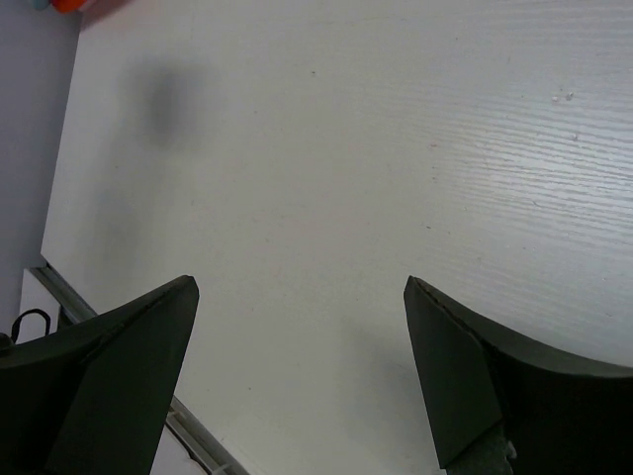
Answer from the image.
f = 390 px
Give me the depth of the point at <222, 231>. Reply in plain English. The camera depth at the point at <222, 231> is 37.7 cm.
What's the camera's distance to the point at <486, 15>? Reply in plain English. The point at <486, 15> is at a depth of 23.0 cm.
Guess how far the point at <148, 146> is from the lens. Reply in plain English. The image puts the point at <148, 146> at a depth of 48.2 cm.
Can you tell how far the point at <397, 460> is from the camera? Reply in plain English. The point at <397, 460> lies at roughly 24.8 cm from the camera.
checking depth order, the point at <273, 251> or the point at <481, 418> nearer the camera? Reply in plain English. Between the point at <481, 418> and the point at <273, 251>, the nearer to the camera turns out to be the point at <481, 418>.
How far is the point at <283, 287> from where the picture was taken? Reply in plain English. In this image, the depth of the point at <283, 287> is roughly 32.1 cm.
